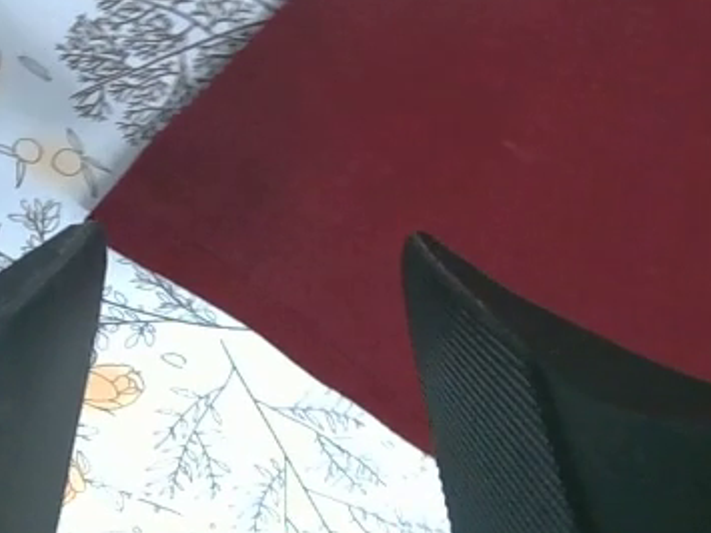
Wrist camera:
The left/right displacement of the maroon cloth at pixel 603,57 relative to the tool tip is 8cm to the right.
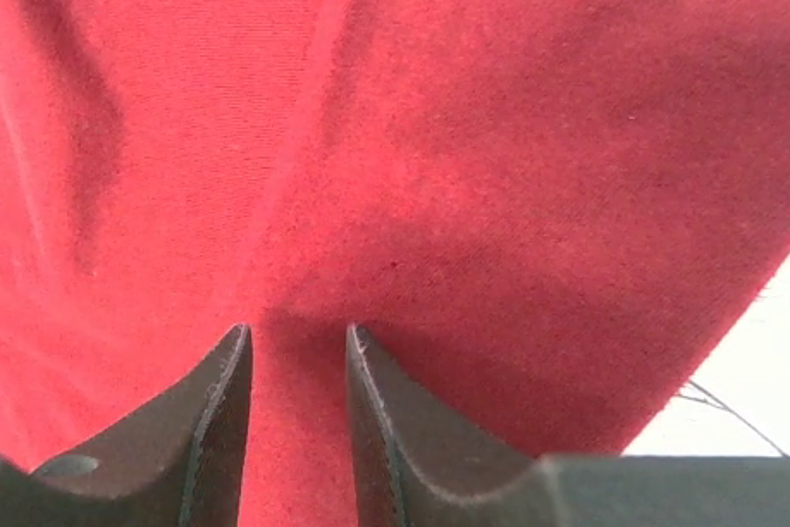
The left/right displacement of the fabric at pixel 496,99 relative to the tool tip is 4cm to the right.
